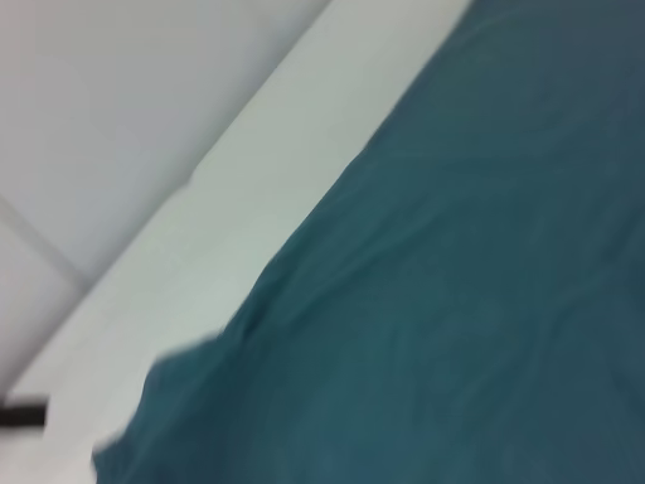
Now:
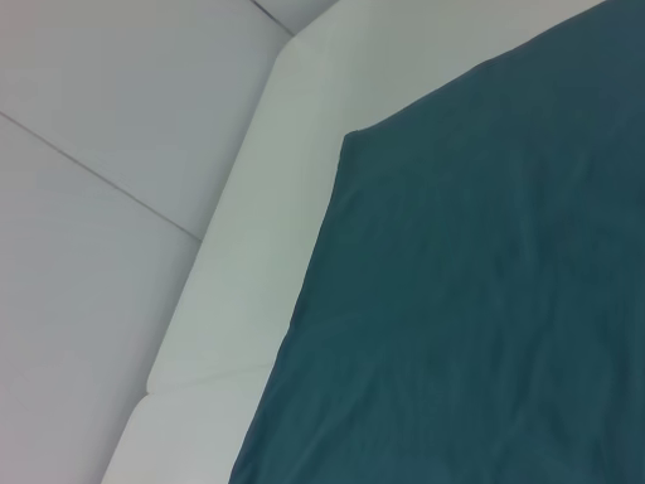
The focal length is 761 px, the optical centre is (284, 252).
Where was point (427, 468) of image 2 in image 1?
[483, 303]
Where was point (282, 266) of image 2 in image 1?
[373, 90]
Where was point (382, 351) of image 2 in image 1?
[464, 188]
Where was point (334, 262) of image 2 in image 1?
[434, 96]
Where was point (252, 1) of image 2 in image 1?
out of view
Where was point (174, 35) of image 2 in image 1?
out of view
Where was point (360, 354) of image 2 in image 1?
[439, 187]
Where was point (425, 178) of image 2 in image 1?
[566, 31]
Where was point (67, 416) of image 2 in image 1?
[110, 176]
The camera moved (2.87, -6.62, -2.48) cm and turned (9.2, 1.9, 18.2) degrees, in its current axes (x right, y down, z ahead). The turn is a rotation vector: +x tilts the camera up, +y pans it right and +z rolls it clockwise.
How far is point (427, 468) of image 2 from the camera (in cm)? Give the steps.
Same point in image 1: (483, 303)
Lens distortion: small
Without the rotation = (483, 303) rotated by (-9.2, -1.9, -18.2) degrees = (485, 363)
Shift in y = 363 − 468 = -105 px
Pixels from centre = 363 − 252 = 111 px
Depth = (focal length × move down − pixels from centre × move ahead) / shift = (761 × (-6.62) − 111 × (-2.48)) / (-105) = (-5037.82 − (-275.28)) / (-105) = -4762.54 / (-105) = 45.4 cm
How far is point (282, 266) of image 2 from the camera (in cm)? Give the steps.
Same point in image 1: (373, 90)
Lens distortion: small
Without the rotation = (373, 90) rotated by (-9.2, -1.9, -18.2) degrees = (312, 198)
Shift in y = 198 − 266 = -68 px
Pixels from centre = 198 − 252 = -54 px
Depth = (focal length × move down − pixels from centre × move ahead) / shift = (761 × (-6.62) − (-54) × (-2.48)) / (-68) = (-5037.82 − 133.92) / (-68) = -5171.74 / (-68) = 76.1 cm
